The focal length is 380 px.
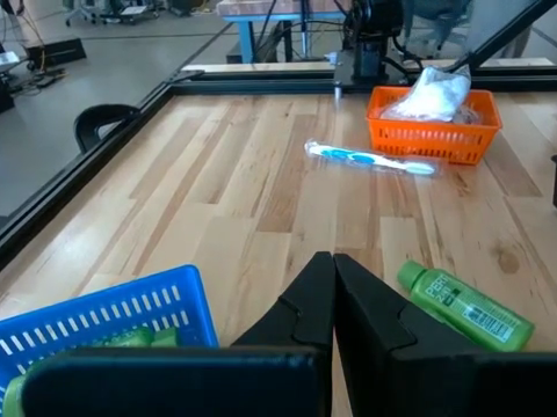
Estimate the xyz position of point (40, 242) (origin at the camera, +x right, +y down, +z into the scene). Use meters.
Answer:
(-0.255, 0.037, 0.411)

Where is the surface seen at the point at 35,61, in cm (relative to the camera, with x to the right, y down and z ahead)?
(-242.7, -146.8, 385.5)

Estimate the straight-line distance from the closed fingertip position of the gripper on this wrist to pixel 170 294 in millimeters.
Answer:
200

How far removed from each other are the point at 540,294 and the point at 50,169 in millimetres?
2673

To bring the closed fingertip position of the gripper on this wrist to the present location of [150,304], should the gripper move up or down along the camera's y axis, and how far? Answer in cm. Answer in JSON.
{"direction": "down", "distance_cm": 5.0}

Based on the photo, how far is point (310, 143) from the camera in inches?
20.86

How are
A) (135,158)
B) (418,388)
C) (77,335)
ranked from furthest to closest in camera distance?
(135,158)
(77,335)
(418,388)

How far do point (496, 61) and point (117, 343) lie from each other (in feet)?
2.556

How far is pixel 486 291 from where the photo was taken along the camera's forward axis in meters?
0.303

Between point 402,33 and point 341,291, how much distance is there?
2.101 feet

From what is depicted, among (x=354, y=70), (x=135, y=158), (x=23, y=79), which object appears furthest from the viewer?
(x=23, y=79)

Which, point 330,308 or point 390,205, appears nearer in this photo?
point 330,308

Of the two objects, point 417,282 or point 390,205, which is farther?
point 390,205

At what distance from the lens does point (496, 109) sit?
1.479 feet

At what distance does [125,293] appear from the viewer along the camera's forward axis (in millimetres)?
269

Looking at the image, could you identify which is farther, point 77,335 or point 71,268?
point 71,268

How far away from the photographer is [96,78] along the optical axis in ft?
12.597

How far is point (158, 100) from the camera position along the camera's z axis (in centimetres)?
69.1

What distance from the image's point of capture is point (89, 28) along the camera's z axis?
552.7 centimetres

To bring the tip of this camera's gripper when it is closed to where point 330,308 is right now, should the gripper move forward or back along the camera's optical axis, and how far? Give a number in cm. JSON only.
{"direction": "back", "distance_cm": 3.8}

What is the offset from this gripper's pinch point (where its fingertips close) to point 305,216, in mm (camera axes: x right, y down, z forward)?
(14, -12, 298)

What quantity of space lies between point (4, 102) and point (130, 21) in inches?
112.99

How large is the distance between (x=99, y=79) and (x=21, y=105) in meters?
0.737

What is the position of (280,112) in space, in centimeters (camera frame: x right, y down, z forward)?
(0.4, -16.1, 63.6)

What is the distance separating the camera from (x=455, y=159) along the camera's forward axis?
17.93 inches

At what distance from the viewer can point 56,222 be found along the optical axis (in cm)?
43.9

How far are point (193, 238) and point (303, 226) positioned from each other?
11.6 cm
